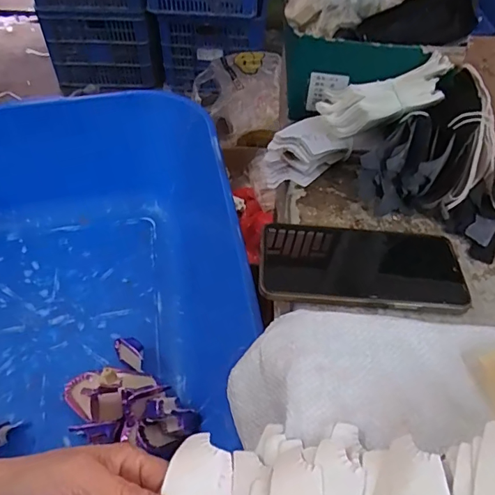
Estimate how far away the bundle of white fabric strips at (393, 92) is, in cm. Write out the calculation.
Endpoints: (320, 117), (453, 67)
True span ≈ 13.6 cm
Span in pixels = √((453 − 320)² + (117 − 67)²) = 142 px
Focal length ≈ 460 px
Depth = focal length × true span ÷ span in pixels = 460 × 13.6 ÷ 142 = 44.1 cm
